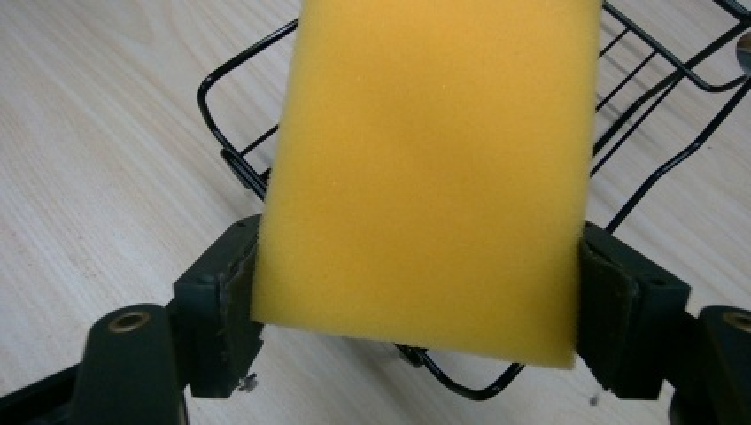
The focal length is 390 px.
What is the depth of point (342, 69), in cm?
8.2
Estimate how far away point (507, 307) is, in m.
0.078
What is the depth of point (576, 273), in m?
0.081
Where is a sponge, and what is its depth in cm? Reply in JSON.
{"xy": [424, 218], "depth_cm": 8.0}
